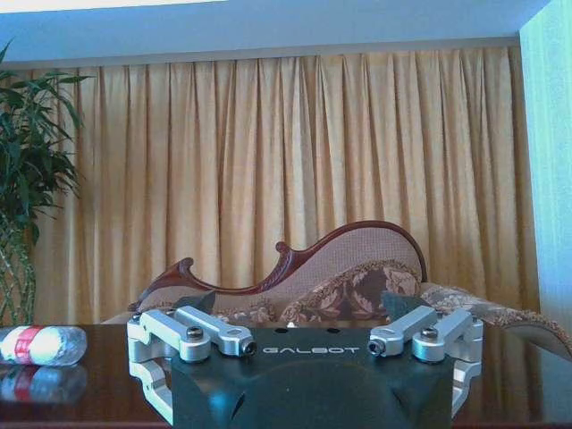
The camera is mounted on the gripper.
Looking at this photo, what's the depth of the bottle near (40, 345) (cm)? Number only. 58
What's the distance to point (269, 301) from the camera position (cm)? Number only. 190
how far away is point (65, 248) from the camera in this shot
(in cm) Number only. 261
